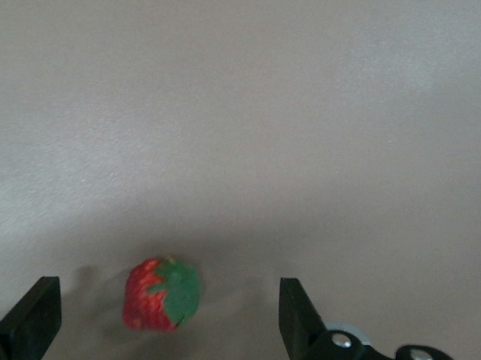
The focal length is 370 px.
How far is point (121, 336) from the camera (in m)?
0.171
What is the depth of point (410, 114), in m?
0.215
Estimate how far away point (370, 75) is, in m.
0.215
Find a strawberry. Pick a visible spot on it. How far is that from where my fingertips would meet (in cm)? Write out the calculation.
Where the fingertips would meet: at (170, 286), depth ≈ 16.4 cm
Strawberry: at (162, 294), depth ≈ 15.6 cm
Forward = object depth - fingertip depth = 15.6 - 16.4 = -0.8 cm
Right of the fingertips ≈ -0.3 cm
Down from the fingertips ≈ 0.0 cm
Straight-line distance = √(forward² + right² + down²) = √((-0.8)² + (-0.3)² + 0.0²) = 0.9 cm
